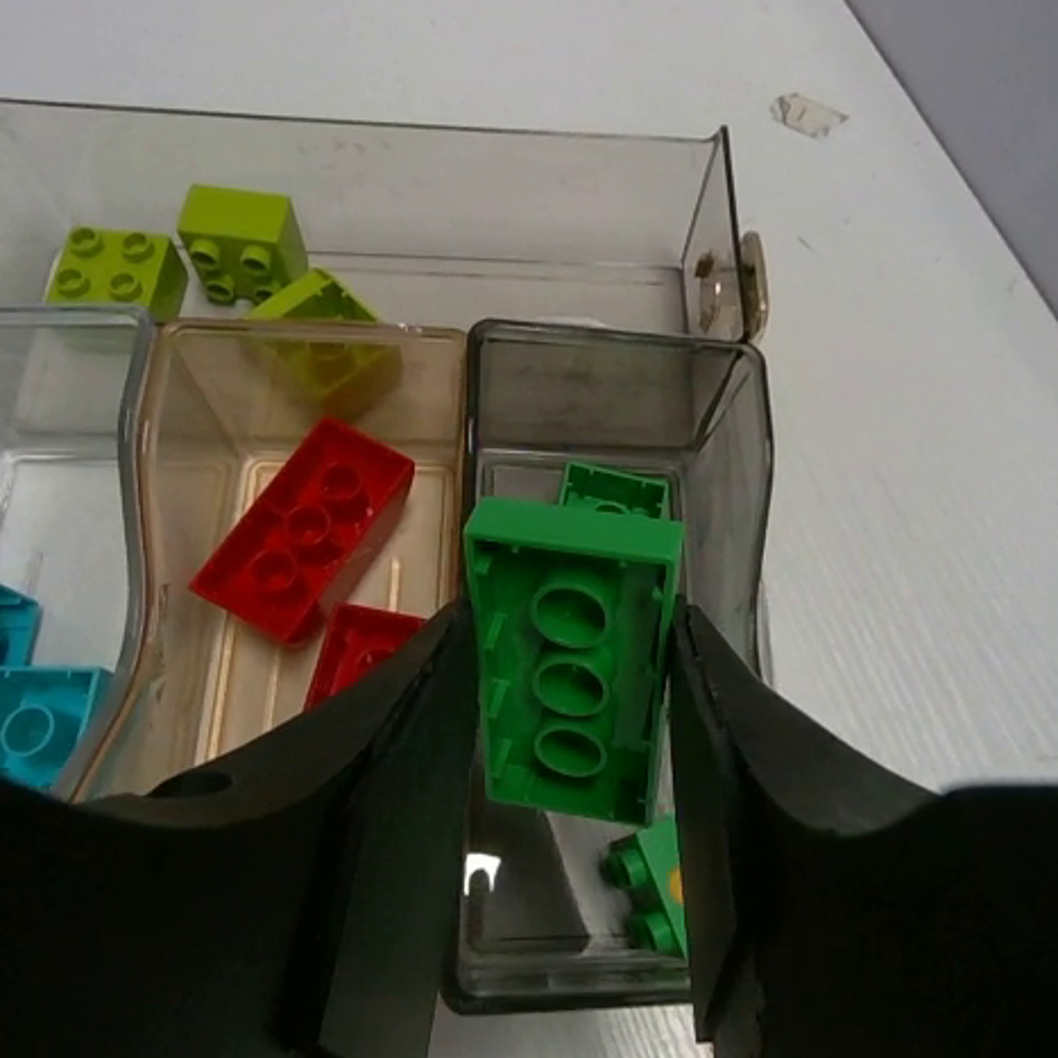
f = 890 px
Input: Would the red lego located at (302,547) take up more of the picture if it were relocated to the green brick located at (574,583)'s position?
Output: yes
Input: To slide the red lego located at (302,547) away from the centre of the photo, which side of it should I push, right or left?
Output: right
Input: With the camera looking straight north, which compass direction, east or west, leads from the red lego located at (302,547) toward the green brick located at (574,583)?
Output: east
